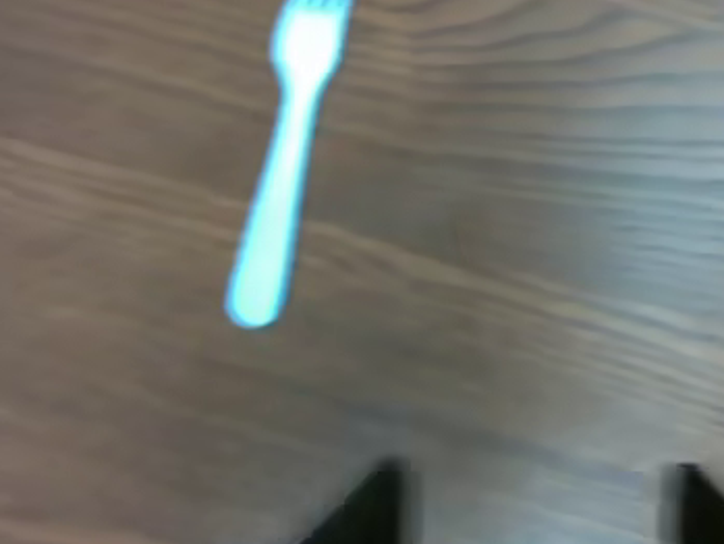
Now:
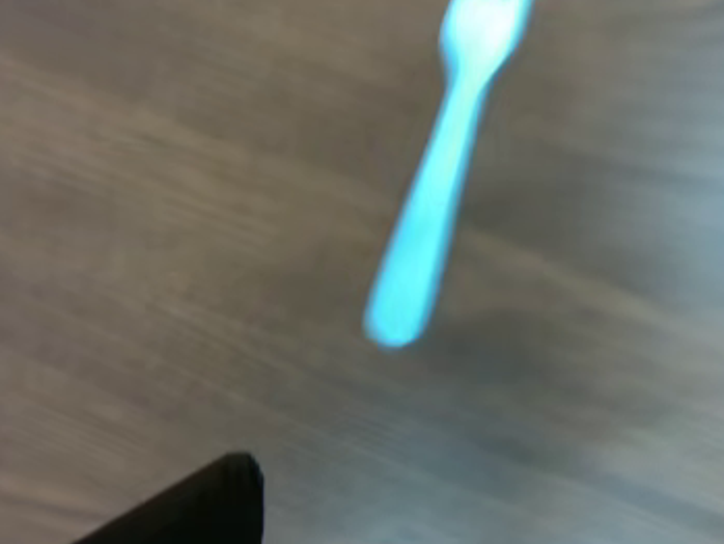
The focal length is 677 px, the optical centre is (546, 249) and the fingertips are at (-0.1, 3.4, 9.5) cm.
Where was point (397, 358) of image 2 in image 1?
[267, 342]
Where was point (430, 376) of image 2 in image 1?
[298, 355]
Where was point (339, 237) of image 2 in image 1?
[200, 236]
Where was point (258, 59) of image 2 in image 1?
[111, 86]
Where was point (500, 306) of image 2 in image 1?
[350, 286]
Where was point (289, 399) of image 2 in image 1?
[169, 384]
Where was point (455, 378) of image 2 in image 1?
[319, 354]
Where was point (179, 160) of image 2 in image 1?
[46, 178]
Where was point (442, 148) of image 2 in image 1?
[283, 151]
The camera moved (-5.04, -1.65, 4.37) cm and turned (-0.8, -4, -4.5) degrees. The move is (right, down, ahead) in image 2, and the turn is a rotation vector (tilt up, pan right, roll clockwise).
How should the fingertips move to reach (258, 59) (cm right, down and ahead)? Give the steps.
In image 1: (111, 86)
Lens distortion: small
Without the rotation = (111, 86) rotated by (0.8, 4, 4.5) degrees = (187, 52)
Disparity in x = 187 - 258 = -71 px
Pixels from centre = 187 - 546 = -359 px
Depth = (focal length · move right - pixels from centre · move ahead) / disparity = (677 · (-5.04) - (-359) · 4.37) / (-71) = (-3412.08 - (-1568.83)) / (-71) = -1843.25 / (-71) = 26.0 cm
Right of the camera = (x - centre x) · depth / focal length = (258 - 546) · 26.0 / 677 = -11.1 cm
Down from the camera = (y - centre y) · depth / focal length = (59 - 249) · 26.0 / 677 = -7.3 cm
From the fingertips = (right, down, depth) - fingertips = (-11.1, -7.3, 26.0) - (-0.1, 3.4, 9.5) = (-11.0, -10.7, 16.5) cm
Between the fingers? no
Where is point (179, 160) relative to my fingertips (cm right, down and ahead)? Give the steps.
In image 1: (46, 178)
Lens distortion: too large to triangulate
Estimated depth ≈ 26.3 cm
Right of the camera = (x - centre x) · depth / focal length = (179 - 546) · 26.3 / 677 = -14.3 cm
Down from the camera = (y - centre y) · depth / focal length = (160 - 249) · 26.3 / 677 = -3.5 cm
From the fingertips = (right, down, depth) - fingertips = (-14.3, -3.5, 26.3) - (-0.1, 3.4, 9.5) = (-14.2, -6.9, 16.8) cm
Between the fingers? no
